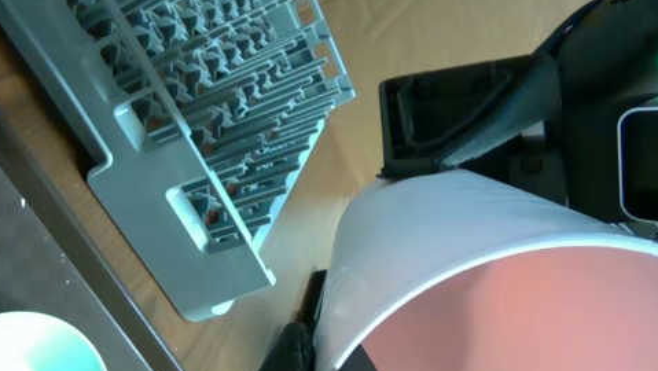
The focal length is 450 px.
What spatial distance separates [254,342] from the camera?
0.489 metres

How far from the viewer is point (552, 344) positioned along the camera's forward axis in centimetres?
12.1

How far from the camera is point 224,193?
0.330 meters

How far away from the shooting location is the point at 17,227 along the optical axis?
281 millimetres

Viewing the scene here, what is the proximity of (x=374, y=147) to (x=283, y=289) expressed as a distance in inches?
18.17

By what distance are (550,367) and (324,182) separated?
70.2cm

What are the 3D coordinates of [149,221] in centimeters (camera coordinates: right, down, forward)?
(-14.5, 2.9, 35.2)

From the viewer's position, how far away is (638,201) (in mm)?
148

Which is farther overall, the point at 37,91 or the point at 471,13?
the point at 471,13

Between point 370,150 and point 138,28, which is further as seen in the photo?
point 370,150

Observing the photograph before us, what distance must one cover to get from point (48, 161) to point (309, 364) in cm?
31.6

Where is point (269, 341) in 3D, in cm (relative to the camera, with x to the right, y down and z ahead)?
(-7.0, 18.3, 51.9)

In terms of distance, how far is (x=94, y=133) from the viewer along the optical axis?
1.048ft

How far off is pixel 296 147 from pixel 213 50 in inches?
5.91

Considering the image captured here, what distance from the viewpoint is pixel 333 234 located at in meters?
0.788

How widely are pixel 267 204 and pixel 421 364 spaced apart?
35.3 centimetres

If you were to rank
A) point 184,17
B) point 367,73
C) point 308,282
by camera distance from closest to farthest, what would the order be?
1. point 184,17
2. point 308,282
3. point 367,73

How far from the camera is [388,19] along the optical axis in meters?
0.805

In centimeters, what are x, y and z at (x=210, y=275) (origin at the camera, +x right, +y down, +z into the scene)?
(-10.0, 7.6, 37.3)

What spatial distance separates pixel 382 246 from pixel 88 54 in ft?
0.959

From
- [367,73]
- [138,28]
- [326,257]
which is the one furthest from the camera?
[367,73]

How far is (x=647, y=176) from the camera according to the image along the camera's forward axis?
0.479 ft

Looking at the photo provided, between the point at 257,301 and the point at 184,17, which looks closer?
the point at 184,17
